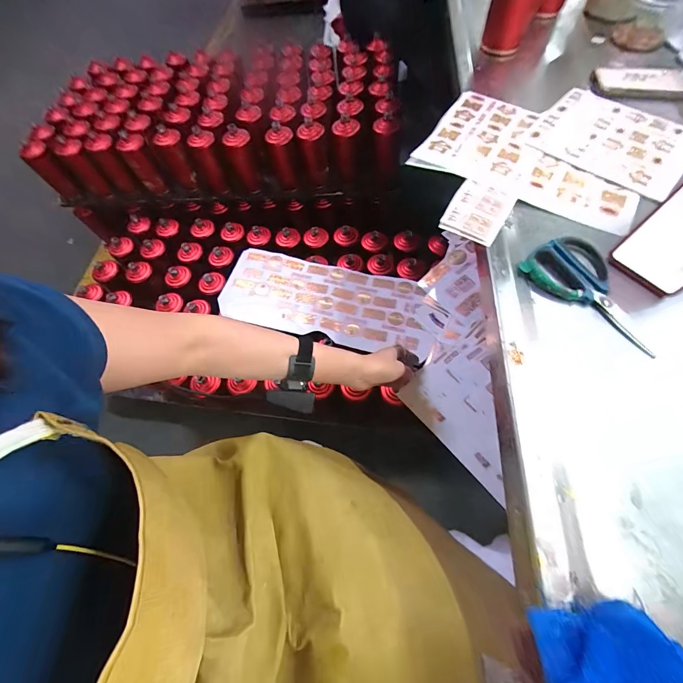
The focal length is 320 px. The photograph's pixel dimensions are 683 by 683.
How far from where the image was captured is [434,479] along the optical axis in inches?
36.87

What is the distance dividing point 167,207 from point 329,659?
4.159 ft

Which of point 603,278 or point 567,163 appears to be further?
point 567,163

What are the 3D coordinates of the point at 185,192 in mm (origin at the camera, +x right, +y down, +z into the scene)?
(-553, -528, 1139)

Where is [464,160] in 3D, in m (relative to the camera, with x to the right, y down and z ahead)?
(0.184, -0.272, 0.484)

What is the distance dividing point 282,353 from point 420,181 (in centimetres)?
91.8

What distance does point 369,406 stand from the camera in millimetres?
919

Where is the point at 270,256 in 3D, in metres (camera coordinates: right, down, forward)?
(-0.211, -0.251, 0.953)

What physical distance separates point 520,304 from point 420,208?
92.3 cm

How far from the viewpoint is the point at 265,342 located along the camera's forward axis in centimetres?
40.9

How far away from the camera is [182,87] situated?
1111mm

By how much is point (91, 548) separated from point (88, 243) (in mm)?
1459

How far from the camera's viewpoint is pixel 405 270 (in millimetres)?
952

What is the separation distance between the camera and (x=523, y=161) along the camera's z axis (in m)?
0.49

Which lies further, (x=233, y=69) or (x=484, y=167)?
(x=233, y=69)

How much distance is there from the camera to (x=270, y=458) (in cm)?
38.9

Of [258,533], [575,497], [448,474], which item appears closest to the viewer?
[575,497]

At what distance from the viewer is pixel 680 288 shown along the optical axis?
14.19 inches

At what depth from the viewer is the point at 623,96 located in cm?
57.5

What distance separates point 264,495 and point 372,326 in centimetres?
54.3

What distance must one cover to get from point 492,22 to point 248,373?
2.717ft

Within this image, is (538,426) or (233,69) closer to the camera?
(538,426)

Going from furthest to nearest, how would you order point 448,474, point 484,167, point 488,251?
point 448,474 > point 484,167 > point 488,251
